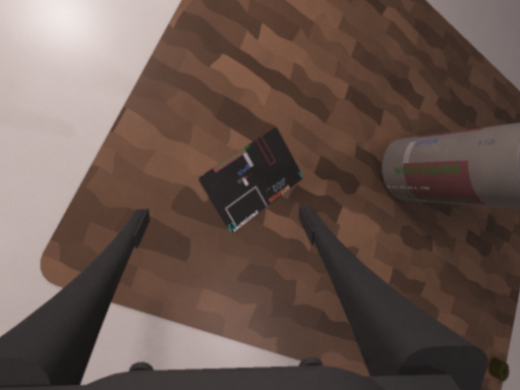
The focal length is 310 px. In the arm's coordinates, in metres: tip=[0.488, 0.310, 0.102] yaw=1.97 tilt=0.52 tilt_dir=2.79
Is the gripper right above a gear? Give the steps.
Gear: at (498, 369)
Spot straight below the gripper: (181, 200)
Gap right in the image ≈ 0.376 m
Gap up in the image ≈ -0.213 m
Image right, in the arm's axes = (cos(yaw), sin(yaw)) = (cos(1.97), sin(1.97)) = (-0.389, 0.921)
Image up, in the arm's axes = (-sin(yaw), cos(yaw)) = (-0.921, -0.389)
Move = gap right × image right + gap up × image up = 0.376 × (-0.389, 0.921) + (-0.213) × (-0.921, -0.389) = (0.050, 0.429) m
Goal = tip + move = (0.488, 0.310) + (0.050, 0.429) = (0.538, 0.739) m
Length of the move = √(0.050² + 0.429²) = 0.432 m
Lined up (within 0.02 m)? 0.432 ≥ 0.02, so no
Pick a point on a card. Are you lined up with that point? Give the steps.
Card: at (251, 179)
Spot straight below the gripper: (181, 200)
Gap right in the image ≈ 0.060 m
Gap up in the image ≈ 0.016 m
Image right, in the arm's axes = (cos(yaw), sin(yaw)) = (cos(1.97), sin(1.97)) = (-0.389, 0.921)
Image up, in the arm's axes = (-sin(yaw), cos(yaw)) = (-0.921, -0.389)
Move = gap right × image right + gap up × image up = 0.060 × (-0.389, 0.921) + 0.016 × (-0.921, -0.389) = (-0.038, 0.049) m
Goal = tip + move = (0.488, 0.310) + (-0.038, 0.049) = (0.450, 0.359) m
Length of the move = √((-0.038)² + 0.049²) = 0.062 m
Lined up (within 0.02 m)? 0.062 ≥ 0.02, so no
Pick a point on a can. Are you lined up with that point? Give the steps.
Can: at (471, 167)
Spot straight below the gripper: (181, 200)
Gap right in the image ≈ 0.208 m
Gap up in the image ≈ 0.023 m
Image right, in the arm's axes = (cos(yaw), sin(yaw)) = (cos(1.97), sin(1.97)) = (-0.389, 0.921)
Image up, in the arm's axes = (-sin(yaw), cos(yaw)) = (-0.921, -0.389)
Move = gap right × image right + gap up × image up = 0.208 × (-0.389, 0.921) + 0.023 × (-0.921, -0.389) = (-0.102, 0.183) m
Goal = tip + move = (0.488, 0.310) + (-0.102, 0.183) = (0.386, 0.493) m
Length of the move = √((-0.102)² + 0.183²) = 0.210 m
Lined up (within 0.02 m)? 0.210 ≥ 0.02, so no
